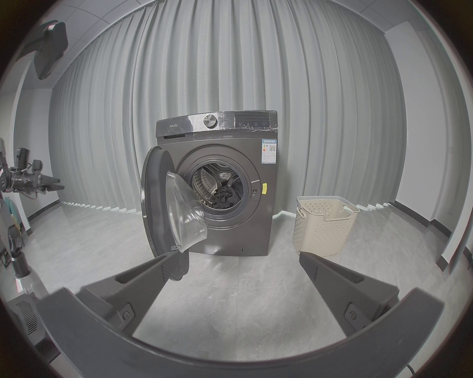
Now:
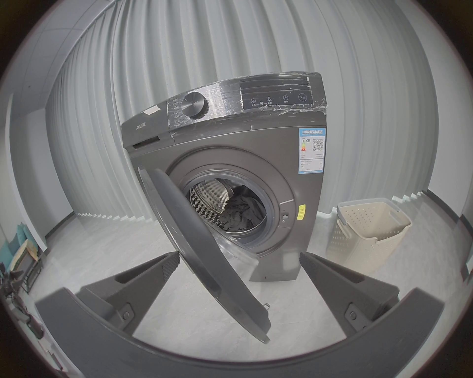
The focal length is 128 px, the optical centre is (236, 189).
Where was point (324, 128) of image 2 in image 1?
[276, 140]
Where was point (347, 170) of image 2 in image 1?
[312, 179]
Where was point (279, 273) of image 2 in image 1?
[252, 244]
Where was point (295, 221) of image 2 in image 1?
[261, 195]
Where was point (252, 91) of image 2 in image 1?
[240, 119]
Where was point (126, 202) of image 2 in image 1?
[121, 193]
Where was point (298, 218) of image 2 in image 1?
[263, 192]
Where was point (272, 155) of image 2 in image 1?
[247, 152]
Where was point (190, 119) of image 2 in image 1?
[206, 128]
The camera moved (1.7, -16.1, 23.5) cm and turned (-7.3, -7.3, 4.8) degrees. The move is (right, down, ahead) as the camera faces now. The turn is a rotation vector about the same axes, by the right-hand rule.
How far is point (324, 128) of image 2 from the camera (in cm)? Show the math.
In image 1: (276, 140)
Lens distortion: too large to triangulate
Depth by eye ≈ 24.2 cm
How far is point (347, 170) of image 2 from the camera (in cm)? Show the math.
In image 1: (312, 179)
Lens distortion: too large to triangulate
Depth by eye ≈ 77.5 cm
